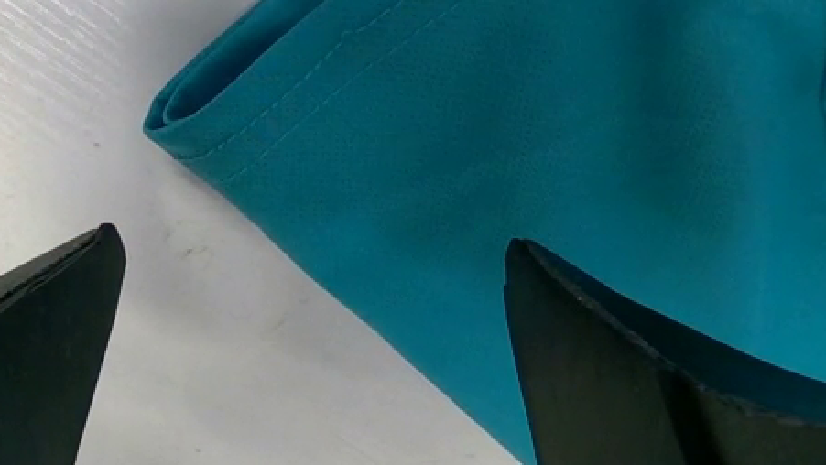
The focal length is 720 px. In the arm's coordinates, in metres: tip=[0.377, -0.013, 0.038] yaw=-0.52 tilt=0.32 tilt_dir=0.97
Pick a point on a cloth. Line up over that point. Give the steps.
Cloth: pixel (618, 33)
Going straight down, the gripper lands at: (313, 184)
Error right in the image ≈ 0.065 m
Error up in the image ≈ 0.038 m
Image right, in the arm's axes = (cos(yaw), sin(yaw)) = (cos(-0.52), sin(-0.52)) = (0.868, -0.497)
Image up, in the arm's axes = (-sin(yaw), cos(yaw)) = (0.497, 0.868)
Move = error right × image right + error up × image up = 0.065 × (0.868, -0.497) + 0.038 × (0.497, 0.868) = (0.075, 0.001) m
New position = tip + move = (0.377, -0.013) + (0.075, 0.001) = (0.452, -0.012) m
Distance to move = √(0.075² + 0.001²) = 0.075 m
Lined up already (within 0.02 m)? 0.075 ≥ 0.02, so no
